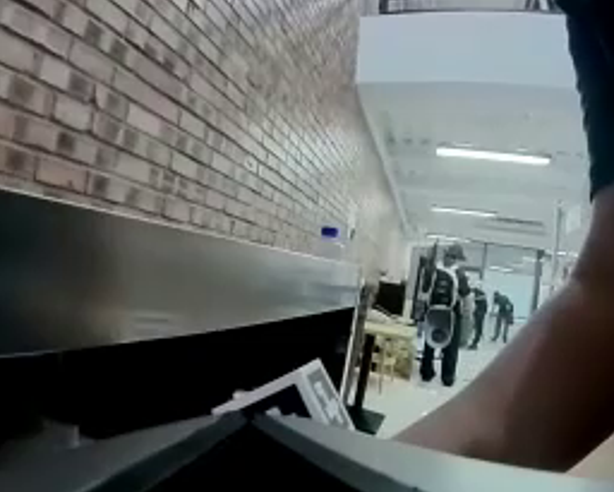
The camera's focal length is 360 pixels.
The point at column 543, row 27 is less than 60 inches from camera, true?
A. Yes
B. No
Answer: B
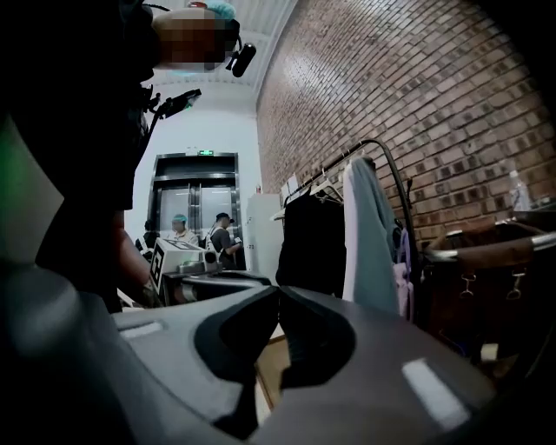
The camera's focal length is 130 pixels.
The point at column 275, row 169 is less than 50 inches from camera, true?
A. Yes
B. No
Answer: B
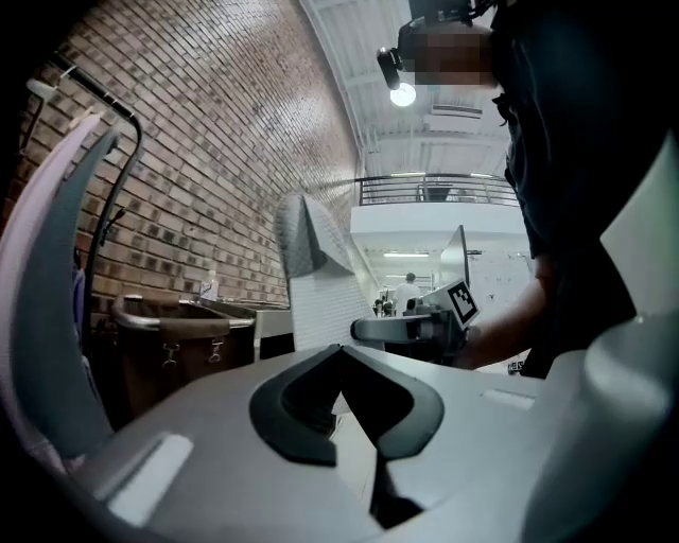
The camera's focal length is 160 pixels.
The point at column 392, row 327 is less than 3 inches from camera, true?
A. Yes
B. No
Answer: B
